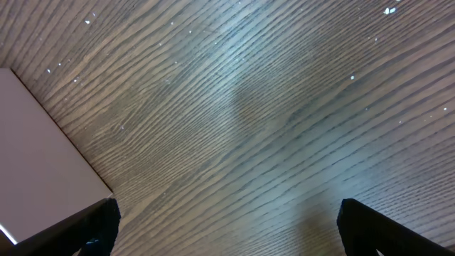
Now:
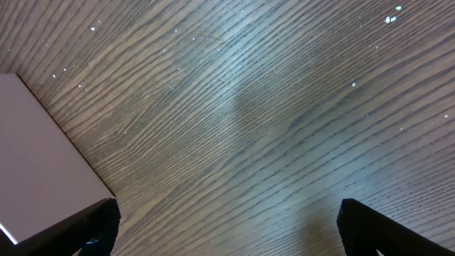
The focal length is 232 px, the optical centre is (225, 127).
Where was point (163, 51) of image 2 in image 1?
[160, 45]
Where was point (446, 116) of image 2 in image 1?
[445, 109]
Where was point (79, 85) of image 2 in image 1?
[75, 80]
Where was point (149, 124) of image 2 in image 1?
[146, 119]
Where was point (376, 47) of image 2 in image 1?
[375, 39]
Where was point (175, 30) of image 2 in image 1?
[172, 23]
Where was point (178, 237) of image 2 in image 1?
[176, 232]
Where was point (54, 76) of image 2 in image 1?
[49, 71]
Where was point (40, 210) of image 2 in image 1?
[36, 206]
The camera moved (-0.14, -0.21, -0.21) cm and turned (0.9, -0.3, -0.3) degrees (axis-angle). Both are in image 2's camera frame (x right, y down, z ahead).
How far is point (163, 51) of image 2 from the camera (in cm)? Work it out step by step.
Match in image 1: (160, 45)
Lens distortion: small
With the camera's turn undone = (160, 45) rotated by (-0.9, 0.3, 0.3) degrees = (162, 49)
Parallax in y = 49 - 51 = -2 px, too small to triangulate
Estimated depth: about 22.3 cm
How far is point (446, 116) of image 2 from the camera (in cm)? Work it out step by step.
Match in image 1: (445, 109)
Lens distortion: small
With the camera's turn undone = (445, 109) rotated by (-0.9, 0.3, 0.3) degrees = (447, 114)
Parallax in y = 114 - 116 = -2 px, too small to triangulate
Estimated depth: about 19.0 cm
